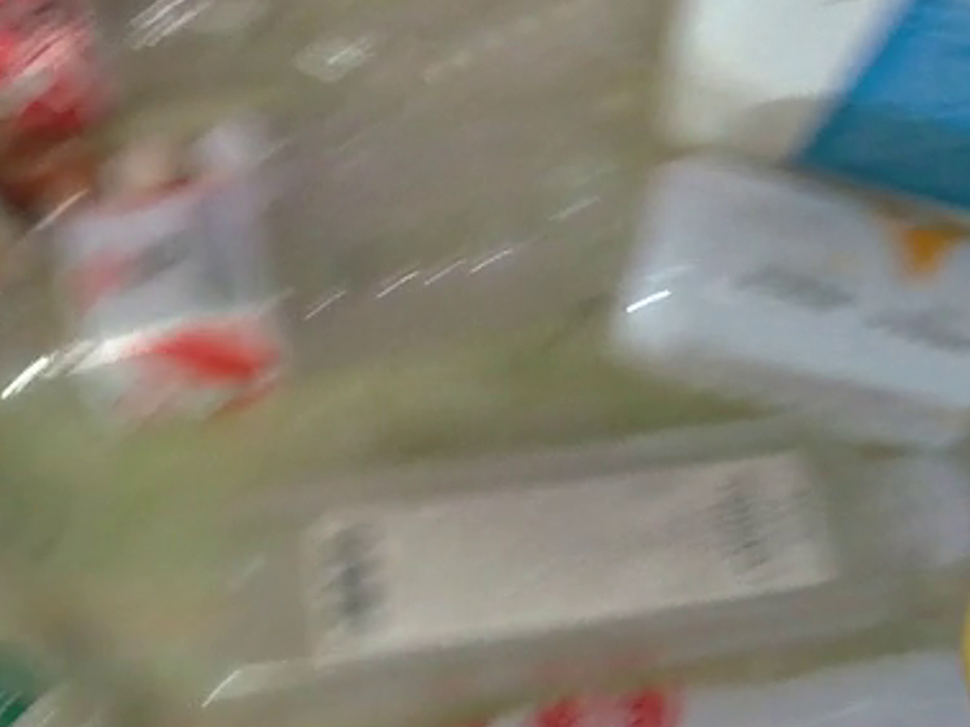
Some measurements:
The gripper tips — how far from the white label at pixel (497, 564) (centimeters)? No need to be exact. It measures 16 centimetres.
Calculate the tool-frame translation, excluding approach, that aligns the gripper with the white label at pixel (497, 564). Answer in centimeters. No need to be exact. Move 1 centimetre right and 10 centimetres down.
